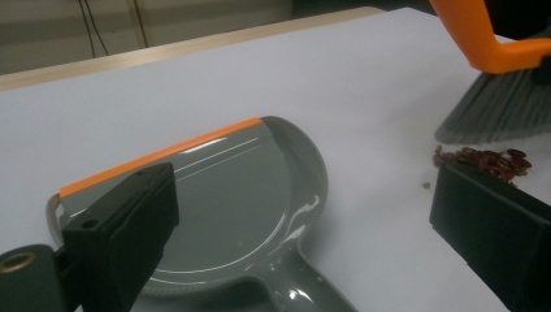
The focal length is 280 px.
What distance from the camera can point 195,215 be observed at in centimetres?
19.9

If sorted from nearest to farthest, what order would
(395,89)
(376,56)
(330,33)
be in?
1. (395,89)
2. (376,56)
3. (330,33)

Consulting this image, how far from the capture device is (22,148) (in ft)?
0.79

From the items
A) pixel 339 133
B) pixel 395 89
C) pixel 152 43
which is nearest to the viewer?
pixel 339 133

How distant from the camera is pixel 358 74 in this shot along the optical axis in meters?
0.38

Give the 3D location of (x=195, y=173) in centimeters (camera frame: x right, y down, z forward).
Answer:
(-6.4, 1.4, 22.6)

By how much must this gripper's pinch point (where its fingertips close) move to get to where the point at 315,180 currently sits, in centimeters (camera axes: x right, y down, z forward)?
(2.2, 1.2, 11.2)

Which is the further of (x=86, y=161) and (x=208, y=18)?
(x=208, y=18)

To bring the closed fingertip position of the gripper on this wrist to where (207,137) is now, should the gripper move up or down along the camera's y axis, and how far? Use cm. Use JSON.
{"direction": "up", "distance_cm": 2.5}

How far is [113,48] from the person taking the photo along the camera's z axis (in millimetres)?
1246

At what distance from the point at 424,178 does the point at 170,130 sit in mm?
234

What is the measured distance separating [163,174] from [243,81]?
0.929 ft

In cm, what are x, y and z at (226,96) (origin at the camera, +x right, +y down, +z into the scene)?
(-5.6, -6.7, 31.9)

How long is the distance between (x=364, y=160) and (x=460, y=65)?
29.1 centimetres

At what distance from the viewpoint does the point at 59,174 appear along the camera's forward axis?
0.22m

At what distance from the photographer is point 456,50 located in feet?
1.52

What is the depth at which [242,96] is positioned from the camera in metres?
0.32

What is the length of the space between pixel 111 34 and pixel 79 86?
1.11 m

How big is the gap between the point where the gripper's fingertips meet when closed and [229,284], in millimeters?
93

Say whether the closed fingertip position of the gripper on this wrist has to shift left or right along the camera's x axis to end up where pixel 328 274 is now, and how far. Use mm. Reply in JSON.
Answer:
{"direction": "right", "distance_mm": 23}

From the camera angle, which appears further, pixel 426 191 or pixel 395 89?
pixel 395 89

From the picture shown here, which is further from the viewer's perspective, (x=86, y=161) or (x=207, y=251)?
(x=86, y=161)

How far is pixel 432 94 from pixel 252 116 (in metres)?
0.23

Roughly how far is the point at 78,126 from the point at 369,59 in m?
0.38

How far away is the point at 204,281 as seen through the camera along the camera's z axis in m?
0.17

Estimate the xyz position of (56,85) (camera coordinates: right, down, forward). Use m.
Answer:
(-0.250, -0.081, 0.318)

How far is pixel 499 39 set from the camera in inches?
20.31
